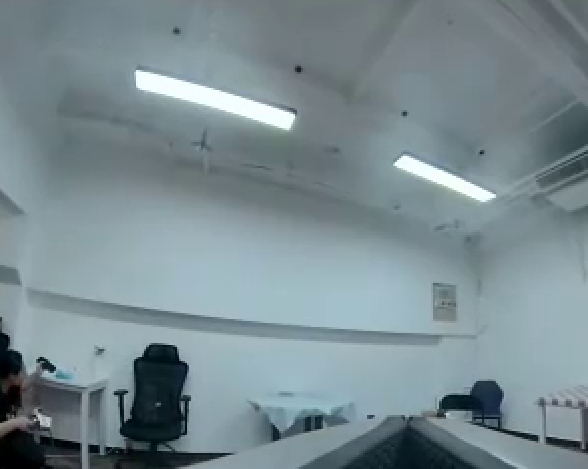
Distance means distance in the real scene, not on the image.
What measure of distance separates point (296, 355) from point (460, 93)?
3.504 metres

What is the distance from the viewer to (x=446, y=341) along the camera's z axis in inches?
160.35

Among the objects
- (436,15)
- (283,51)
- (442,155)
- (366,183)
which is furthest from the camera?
(366,183)

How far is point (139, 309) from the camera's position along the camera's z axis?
345.8 centimetres

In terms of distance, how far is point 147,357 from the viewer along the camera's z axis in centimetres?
318.6

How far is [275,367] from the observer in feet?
11.599

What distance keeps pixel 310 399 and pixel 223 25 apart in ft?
11.946

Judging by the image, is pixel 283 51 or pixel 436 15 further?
pixel 283 51

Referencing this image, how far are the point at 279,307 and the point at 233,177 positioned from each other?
179.2cm

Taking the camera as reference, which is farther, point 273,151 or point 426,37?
point 273,151

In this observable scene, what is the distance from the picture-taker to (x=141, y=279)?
11.622 ft

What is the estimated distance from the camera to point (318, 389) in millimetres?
3523

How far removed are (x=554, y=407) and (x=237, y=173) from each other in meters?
5.236

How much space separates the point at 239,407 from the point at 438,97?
13.169ft

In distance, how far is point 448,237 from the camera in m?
4.694

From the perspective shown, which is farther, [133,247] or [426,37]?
[133,247]

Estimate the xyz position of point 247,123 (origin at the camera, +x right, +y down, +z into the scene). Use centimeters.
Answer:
(-57.0, -128.2, 363.2)

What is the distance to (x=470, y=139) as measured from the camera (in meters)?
3.119

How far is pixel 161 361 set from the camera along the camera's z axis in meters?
3.184

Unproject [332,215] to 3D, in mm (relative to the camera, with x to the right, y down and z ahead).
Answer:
(521, -272, 4317)

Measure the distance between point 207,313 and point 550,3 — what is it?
4.391 metres

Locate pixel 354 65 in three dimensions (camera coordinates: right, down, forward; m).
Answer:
(0.476, -1.608, 2.698)

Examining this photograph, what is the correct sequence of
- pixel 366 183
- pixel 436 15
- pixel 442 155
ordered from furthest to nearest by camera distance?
1. pixel 366 183
2. pixel 442 155
3. pixel 436 15
